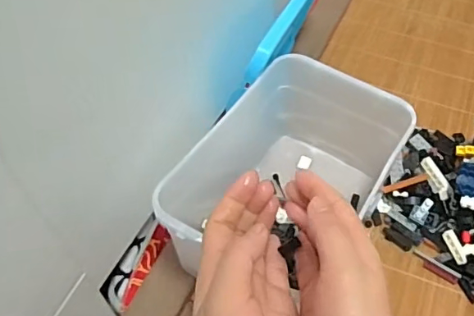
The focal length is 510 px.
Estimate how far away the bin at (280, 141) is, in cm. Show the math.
Endpoints: (371, 85), (192, 276)
Physical size: about 24.1 cm
Apparent size = sqrt((371 - 192)^2 + (276 - 85)^2) = 262 px
Distance from the camera = focal length * physical size / apparent size = 510 * 24.1 / 262 = 46.9 cm
